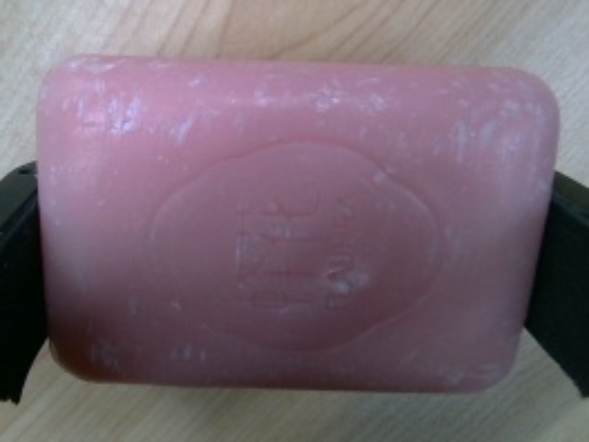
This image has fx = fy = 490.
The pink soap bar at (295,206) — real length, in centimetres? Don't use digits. eight centimetres
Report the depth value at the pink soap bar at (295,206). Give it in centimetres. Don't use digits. seven centimetres
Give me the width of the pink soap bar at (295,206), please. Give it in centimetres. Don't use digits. five centimetres
